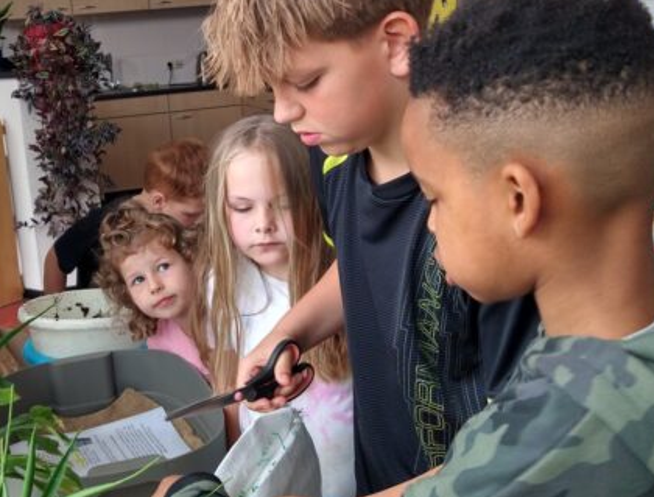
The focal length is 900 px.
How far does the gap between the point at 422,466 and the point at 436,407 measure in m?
0.12

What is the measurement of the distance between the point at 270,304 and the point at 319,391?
8.0 inches

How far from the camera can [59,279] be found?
305cm

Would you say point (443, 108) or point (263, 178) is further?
point (263, 178)

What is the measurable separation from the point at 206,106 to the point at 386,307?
591cm

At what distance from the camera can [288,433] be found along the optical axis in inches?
38.9

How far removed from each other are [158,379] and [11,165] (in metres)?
3.64

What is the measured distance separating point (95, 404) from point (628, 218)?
84 centimetres

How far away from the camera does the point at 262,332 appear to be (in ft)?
5.14

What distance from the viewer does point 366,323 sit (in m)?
1.15

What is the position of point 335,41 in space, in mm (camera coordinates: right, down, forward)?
(9, -227, 981)

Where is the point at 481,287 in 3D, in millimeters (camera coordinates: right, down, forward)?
(112, 28, 648)

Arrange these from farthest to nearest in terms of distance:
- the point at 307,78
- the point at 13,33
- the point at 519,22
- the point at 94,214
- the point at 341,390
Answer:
the point at 13,33 → the point at 94,214 → the point at 341,390 → the point at 307,78 → the point at 519,22

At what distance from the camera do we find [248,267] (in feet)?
5.24

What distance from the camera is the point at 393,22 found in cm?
98

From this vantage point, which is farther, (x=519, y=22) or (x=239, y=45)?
(x=239, y=45)

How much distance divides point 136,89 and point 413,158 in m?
6.30

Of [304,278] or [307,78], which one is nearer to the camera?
[307,78]

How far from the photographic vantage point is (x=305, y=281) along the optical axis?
1529 millimetres

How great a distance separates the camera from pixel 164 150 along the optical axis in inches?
97.3

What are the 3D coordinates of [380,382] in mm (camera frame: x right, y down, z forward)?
(69, 171, 1156)

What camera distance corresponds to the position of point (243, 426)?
1.37 metres

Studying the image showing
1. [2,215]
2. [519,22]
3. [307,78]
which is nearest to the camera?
[519,22]
